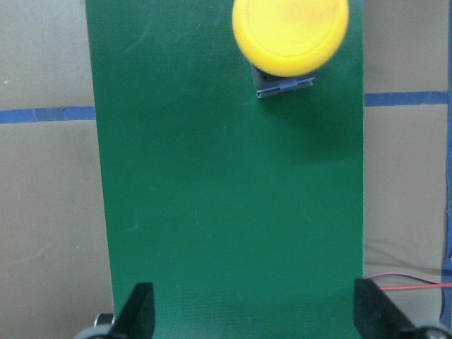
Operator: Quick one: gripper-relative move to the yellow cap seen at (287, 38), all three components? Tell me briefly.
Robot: Shift 0.9 cm to the right, 10.8 cm up and 3.3 cm back.
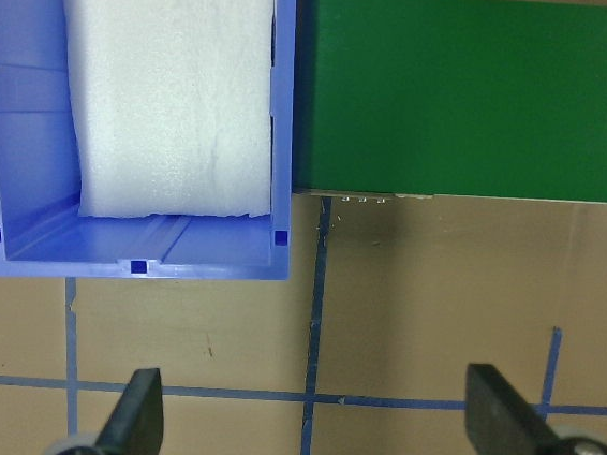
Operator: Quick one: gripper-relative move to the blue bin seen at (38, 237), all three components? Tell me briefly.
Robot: Shift 18.7 cm to the left, 0.5 cm up and 21.0 cm forward.
